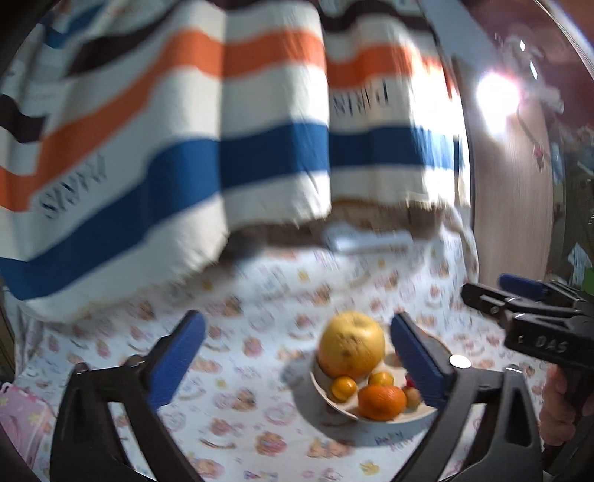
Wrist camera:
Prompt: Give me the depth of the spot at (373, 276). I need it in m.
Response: approx. 0.353 m

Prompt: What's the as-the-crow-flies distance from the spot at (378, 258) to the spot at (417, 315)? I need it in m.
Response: approx. 0.154 m

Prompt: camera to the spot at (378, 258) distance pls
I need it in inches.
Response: approx. 13.7 in

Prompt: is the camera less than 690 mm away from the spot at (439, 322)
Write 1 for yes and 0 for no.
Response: 1

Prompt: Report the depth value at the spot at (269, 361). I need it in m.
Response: approx. 0.305 m

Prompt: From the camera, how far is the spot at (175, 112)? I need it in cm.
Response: approx. 15.7 cm

